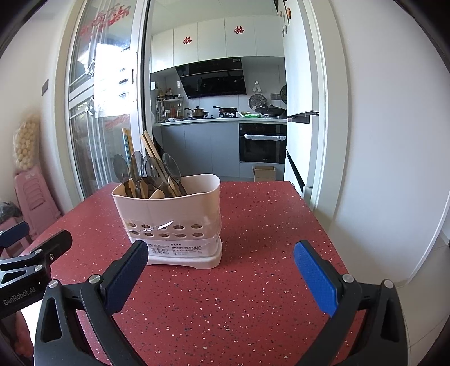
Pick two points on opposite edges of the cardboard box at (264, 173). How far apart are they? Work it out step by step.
Real size ~ 23.8 cm
Edges: (253, 173), (275, 173)
Apparent size = 275 - 253 = 22 px
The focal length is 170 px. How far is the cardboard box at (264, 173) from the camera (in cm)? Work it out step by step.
Distance from the camera = focal length * real size / apparent size = 170 * 23.8 / 22 = 183.9 cm
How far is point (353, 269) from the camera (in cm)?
49.9
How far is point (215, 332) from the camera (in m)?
0.157
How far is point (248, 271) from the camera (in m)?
0.249
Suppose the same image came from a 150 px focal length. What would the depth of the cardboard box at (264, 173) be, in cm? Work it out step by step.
Distance from the camera = focal length * real size / apparent size = 150 * 23.8 / 22 = 162.3 cm
